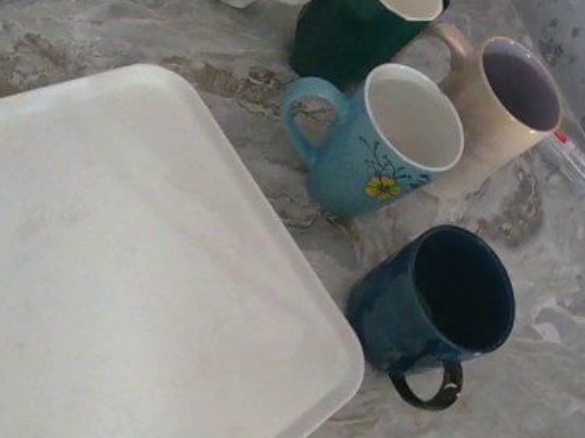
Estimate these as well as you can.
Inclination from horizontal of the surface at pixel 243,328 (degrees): 1°
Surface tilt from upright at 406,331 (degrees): 5°
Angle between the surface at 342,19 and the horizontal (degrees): 83°
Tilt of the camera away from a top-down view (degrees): 39°
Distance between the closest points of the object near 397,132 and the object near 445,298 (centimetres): 2.7 centimeters
